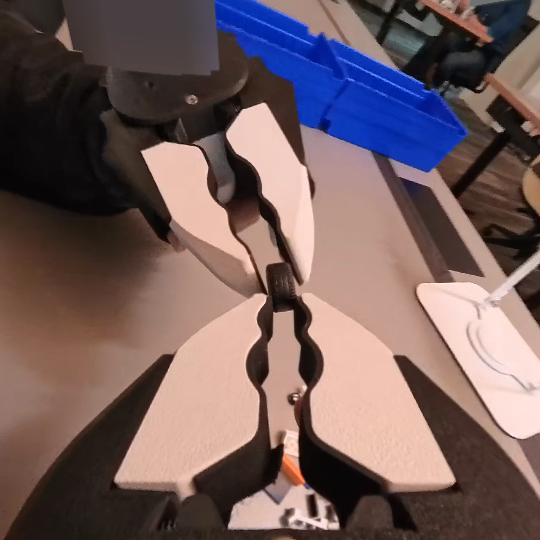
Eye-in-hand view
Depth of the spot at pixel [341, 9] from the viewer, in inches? 52 in
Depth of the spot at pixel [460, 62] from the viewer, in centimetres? 334 cm
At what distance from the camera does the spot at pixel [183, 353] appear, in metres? 0.09 m
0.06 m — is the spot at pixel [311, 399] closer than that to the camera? No
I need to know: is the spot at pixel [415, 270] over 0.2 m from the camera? Yes
